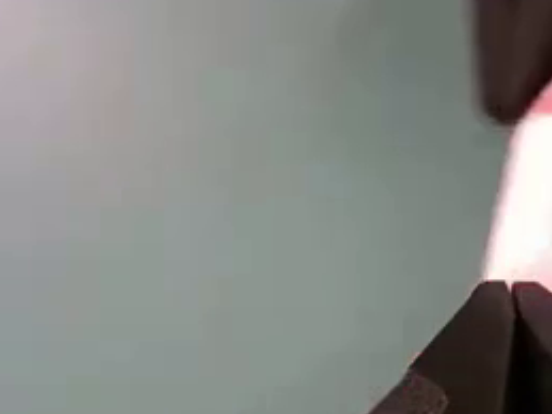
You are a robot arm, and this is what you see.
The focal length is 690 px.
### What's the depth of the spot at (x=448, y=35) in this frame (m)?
0.214

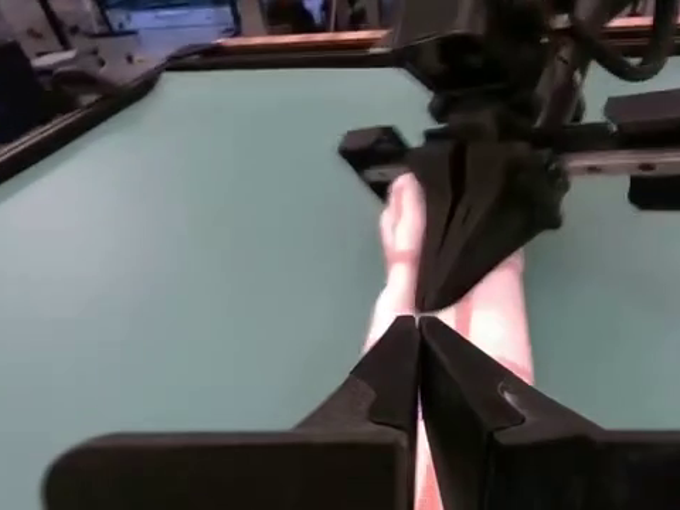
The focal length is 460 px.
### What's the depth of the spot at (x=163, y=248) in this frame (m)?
0.356

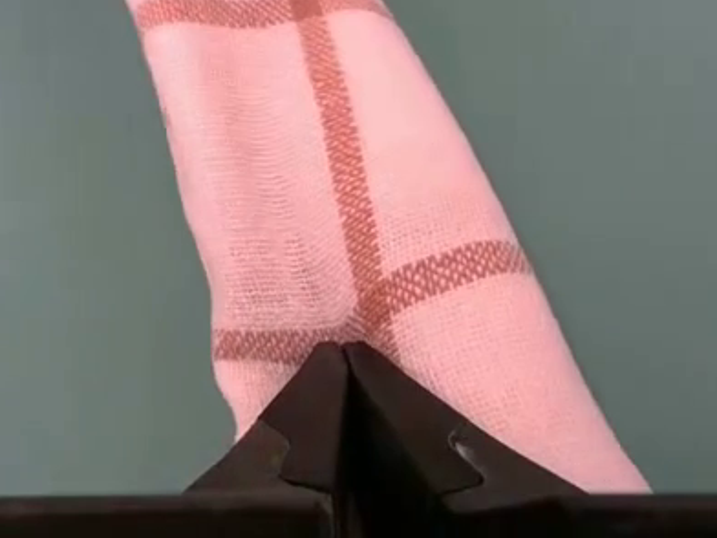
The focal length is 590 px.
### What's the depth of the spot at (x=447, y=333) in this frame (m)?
0.101

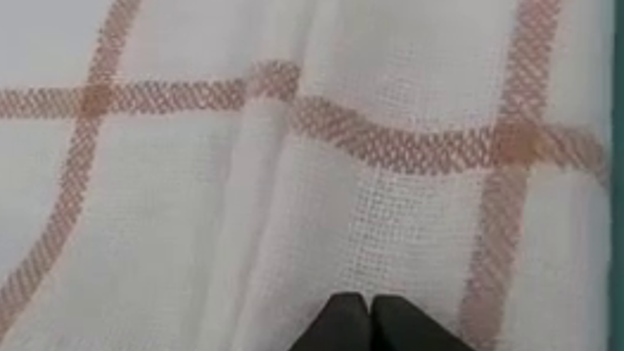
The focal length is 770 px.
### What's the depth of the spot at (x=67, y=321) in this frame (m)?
0.127

